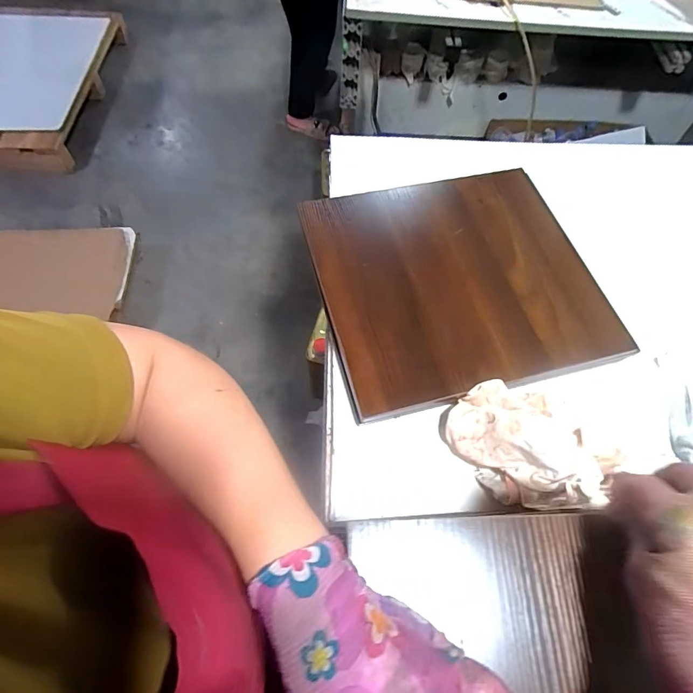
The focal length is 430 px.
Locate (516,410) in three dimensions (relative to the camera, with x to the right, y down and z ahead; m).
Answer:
(0.195, 0.074, 0.490)

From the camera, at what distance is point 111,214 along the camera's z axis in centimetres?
210.5

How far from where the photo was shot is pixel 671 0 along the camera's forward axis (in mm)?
1134

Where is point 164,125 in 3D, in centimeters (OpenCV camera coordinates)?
(-104.4, -127.0, 245.5)

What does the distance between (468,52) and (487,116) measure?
23.3 cm

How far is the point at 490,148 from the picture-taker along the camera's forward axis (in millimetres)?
801

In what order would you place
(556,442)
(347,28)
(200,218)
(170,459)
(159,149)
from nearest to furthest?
1. (170,459)
2. (556,442)
3. (347,28)
4. (200,218)
5. (159,149)

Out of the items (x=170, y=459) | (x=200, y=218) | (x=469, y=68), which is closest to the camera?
(x=170, y=459)

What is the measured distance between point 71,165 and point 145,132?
44.6 cm

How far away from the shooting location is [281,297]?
1894 mm

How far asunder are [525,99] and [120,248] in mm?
1706

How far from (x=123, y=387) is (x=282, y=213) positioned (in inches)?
72.88

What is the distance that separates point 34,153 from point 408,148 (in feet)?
7.196

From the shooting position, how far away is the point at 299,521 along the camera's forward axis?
0.822 feet

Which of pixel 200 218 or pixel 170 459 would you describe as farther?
pixel 200 218

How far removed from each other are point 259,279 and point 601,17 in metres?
1.445

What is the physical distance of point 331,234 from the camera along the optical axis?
2.067 feet

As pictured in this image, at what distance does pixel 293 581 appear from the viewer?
225 millimetres

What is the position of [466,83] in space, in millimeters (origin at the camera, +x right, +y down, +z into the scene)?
(442, -969, 1577)

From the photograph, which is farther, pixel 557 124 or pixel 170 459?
pixel 557 124

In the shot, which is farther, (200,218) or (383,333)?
(200,218)

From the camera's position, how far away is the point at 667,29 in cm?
108.6

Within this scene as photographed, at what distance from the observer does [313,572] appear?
229mm
